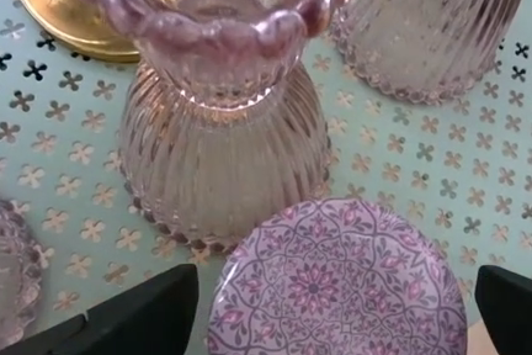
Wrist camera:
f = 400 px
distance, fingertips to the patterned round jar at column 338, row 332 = 2.5 centimetres
